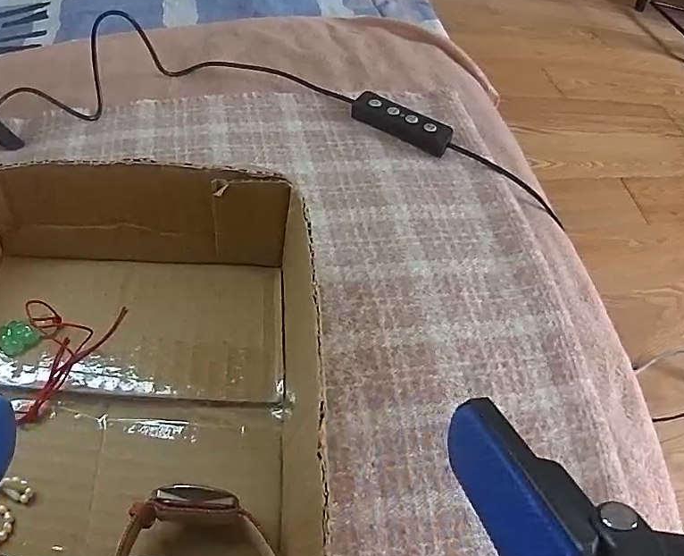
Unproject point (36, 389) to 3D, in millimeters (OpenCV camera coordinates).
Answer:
(-136, 53, 217)

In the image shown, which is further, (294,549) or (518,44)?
(518,44)

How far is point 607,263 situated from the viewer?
77.4 centimetres

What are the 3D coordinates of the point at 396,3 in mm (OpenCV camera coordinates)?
(67, -281, 520)

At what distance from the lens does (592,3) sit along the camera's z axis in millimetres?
1405

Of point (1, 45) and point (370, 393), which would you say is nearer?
point (370, 393)

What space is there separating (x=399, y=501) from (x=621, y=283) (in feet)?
2.198

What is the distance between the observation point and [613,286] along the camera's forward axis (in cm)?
74.9

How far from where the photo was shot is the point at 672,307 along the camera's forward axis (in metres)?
0.740

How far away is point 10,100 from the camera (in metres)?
0.351

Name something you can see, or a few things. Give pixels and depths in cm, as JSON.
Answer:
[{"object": "cardboard box", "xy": [312, 331], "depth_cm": 19.6}, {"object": "red-strapped leather watch", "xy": [201, 553], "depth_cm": 19.2}]

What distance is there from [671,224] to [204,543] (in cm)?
93.9

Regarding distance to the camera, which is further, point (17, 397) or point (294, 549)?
point (17, 397)

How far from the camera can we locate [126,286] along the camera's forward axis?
10.20 inches

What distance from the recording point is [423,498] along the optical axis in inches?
8.70

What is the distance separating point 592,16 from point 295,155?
1.420 meters

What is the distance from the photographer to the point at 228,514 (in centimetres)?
18.4

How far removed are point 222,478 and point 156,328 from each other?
0.261ft
